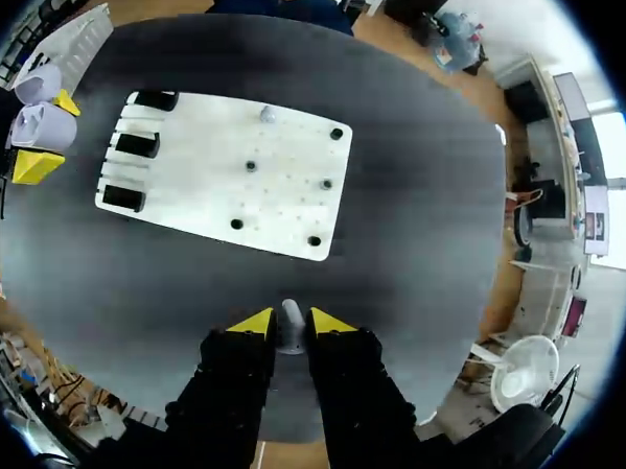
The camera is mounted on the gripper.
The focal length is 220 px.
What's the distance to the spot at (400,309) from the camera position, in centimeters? 27.2 cm.
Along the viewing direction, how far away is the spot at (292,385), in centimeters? 24.5 cm.
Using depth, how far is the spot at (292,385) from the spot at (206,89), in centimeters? 39.7 cm.
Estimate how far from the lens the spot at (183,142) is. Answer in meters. 0.197 m.
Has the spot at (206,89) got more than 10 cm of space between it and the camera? Yes.
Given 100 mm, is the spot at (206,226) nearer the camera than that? No.
